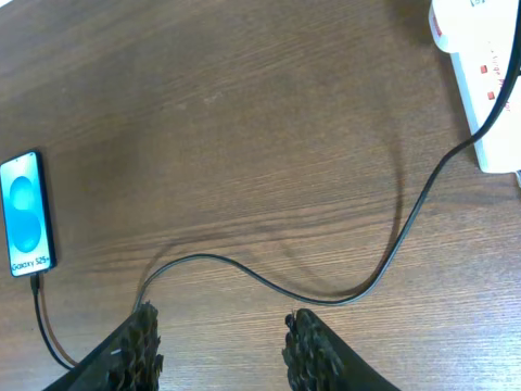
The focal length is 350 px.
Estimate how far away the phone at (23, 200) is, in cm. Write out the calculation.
Actual size ~ 15.7 cm
Edge pixels: (17, 156), (33, 272)
Size in the image = sqrt((33 - 17)**2 + (272 - 156)**2) = 117 px
Depth = focal length * actual size / size in the image = 350 * 15.7 / 117 = 47.0 cm
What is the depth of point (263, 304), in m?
0.35
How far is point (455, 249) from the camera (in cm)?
29.8
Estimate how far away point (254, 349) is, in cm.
35.1
